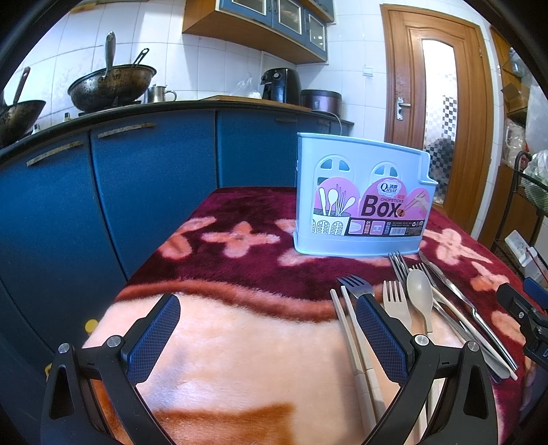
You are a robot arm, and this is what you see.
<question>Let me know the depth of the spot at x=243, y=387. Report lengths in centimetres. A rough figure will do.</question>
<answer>approximately 10 centimetres</answer>
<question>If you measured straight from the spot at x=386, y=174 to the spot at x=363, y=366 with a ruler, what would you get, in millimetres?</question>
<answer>approximately 192 millimetres</answer>
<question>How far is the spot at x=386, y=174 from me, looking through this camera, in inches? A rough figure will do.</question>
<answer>approximately 8 inches</answer>
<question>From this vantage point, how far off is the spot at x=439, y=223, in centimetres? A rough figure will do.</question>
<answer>approximately 34 centimetres</answer>
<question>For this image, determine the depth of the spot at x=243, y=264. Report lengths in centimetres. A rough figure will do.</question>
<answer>approximately 23 centimetres</answer>
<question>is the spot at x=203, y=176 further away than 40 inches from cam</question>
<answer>nope</answer>
